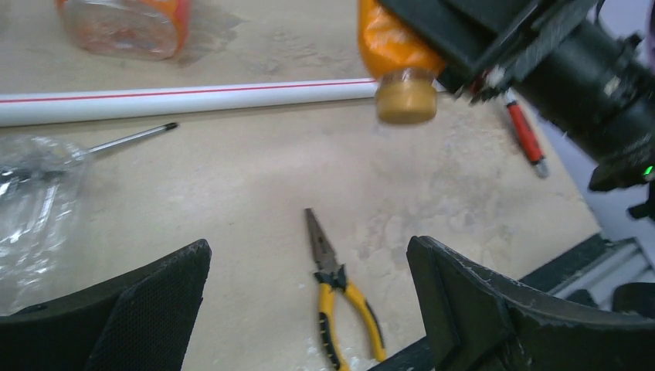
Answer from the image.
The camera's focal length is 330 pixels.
Question: If depth is the z coordinate along the optical axis, pointing away from the lens, is the depth of the orange plastic bottle @ <403, 63> lower than that of the yellow-handled pliers @ <330, 276>?
Answer: Yes

Question: Which of right or left would make the claim 'the orange plastic bottle @ <403, 63> isn't on the gripper's ___' a lie, judging by the camera view?
Answer: Right

